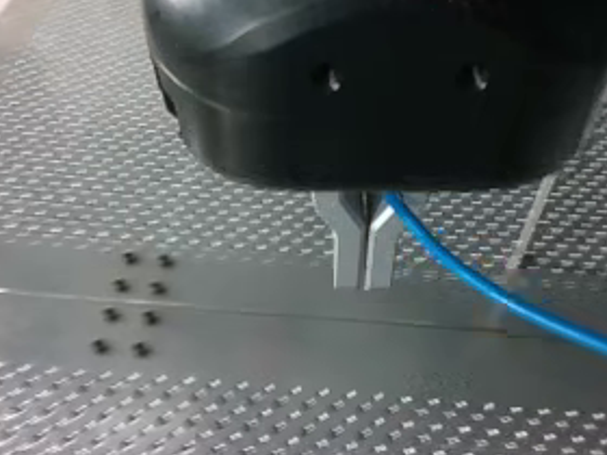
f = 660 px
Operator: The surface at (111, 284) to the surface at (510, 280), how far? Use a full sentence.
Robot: The vector from the surface at (111, 284) to the surface at (510, 280) has a length of 13.2 in.
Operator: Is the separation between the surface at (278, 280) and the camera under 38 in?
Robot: Yes
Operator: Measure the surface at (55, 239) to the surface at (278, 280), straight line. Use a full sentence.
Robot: In the real scene, the surface at (55, 239) and the surface at (278, 280) are separated by 7.8 in, point to point.
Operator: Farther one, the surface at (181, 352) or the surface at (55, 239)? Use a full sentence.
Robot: Of the surface at (181, 352) and the surface at (55, 239), the camera is farther from the surface at (55, 239).
